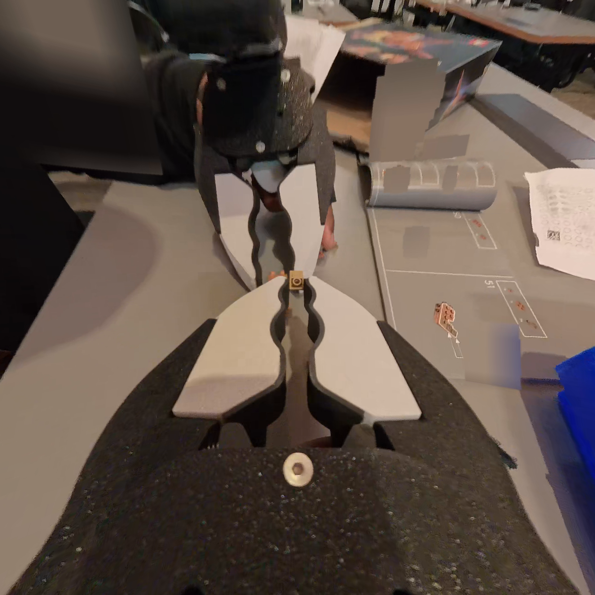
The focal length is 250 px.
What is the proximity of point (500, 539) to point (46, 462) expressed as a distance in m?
0.209

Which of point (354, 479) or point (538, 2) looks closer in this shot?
point (354, 479)

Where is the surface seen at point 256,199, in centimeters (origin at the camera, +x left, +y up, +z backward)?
(3.0, 7.0, -17.8)

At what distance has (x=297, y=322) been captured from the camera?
0.197 m

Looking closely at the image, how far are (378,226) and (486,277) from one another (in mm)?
107

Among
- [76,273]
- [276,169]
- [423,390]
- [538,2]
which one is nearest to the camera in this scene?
[423,390]

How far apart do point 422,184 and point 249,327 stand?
0.251m

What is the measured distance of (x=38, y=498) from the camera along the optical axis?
0.132 m

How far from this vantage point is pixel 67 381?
167mm

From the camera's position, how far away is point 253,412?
0.221 ft

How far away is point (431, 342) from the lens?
187 mm

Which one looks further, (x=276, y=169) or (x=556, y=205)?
(x=556, y=205)

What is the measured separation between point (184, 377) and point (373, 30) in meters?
0.651

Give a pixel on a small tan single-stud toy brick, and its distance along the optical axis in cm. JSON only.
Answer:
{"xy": [295, 282], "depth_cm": 14.0}

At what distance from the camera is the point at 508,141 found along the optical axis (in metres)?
0.381

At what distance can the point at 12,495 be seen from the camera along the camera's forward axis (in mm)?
133

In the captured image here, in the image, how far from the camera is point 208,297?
20.8 cm

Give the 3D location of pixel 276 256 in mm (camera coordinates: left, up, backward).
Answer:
(20, 39, -236)
